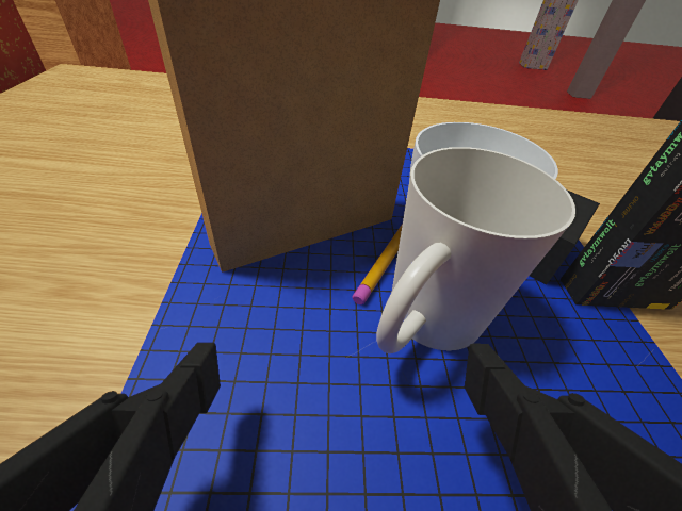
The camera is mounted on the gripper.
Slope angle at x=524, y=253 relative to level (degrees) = 86
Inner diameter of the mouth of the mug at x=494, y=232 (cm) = 7.5
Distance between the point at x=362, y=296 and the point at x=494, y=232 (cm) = 10.7
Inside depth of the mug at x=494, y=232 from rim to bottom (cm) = 9.7
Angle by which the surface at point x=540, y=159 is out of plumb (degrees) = 2
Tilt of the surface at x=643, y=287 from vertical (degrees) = 0
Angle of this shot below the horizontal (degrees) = 44
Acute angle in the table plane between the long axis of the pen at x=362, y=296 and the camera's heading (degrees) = 24
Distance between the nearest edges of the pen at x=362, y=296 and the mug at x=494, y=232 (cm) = 1.1
